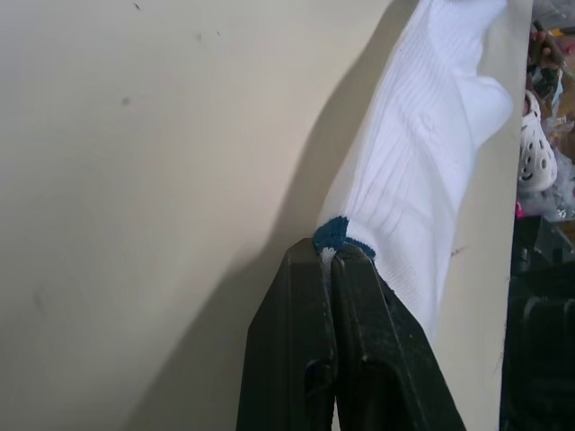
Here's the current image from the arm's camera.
How much more remote from the camera is the point at x=309, y=124 than the point at x=33, y=275, in centimetres?
Answer:
5.1
How much more remote from the camera is the point at x=129, y=117 than the point at x=255, y=338, in centimetres?
Answer:
2.5
How much more remote from the camera is the point at x=500, y=342 than the point at x=116, y=353, in centimetres?
Answer:
8.6
How far would I have to move to get from the point at x=129, y=117 to the point at x=130, y=377 in a straight line, in centimetres?
Answer:
6.1
distance camera the point at x=130, y=377
Measure in centimetres.
Answer:
7.3
